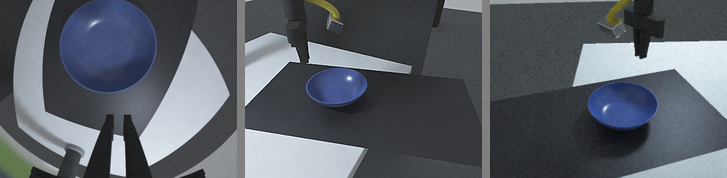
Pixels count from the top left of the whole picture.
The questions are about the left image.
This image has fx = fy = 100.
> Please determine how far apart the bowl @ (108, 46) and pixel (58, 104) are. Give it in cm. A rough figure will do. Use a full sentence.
The Euclidean distance from the bowl @ (108, 46) to pixel (58, 104) measures 22 centimeters.
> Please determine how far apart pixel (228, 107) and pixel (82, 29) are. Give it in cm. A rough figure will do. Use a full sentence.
The Euclidean distance from pixel (228, 107) to pixel (82, 29) measures 261 centimeters.
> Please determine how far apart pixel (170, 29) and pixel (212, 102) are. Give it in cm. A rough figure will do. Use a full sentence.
The Euclidean distance from pixel (170, 29) to pixel (212, 102) measures 28 centimeters.
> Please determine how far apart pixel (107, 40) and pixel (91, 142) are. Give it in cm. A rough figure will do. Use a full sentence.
The Euclidean distance from pixel (107, 40) to pixel (91, 142) measures 34 centimeters.
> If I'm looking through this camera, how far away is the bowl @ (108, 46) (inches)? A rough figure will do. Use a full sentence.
Seen from the camera, the bowl @ (108, 46) lies at a depth of 8 inches.
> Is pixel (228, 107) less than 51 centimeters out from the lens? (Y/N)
N
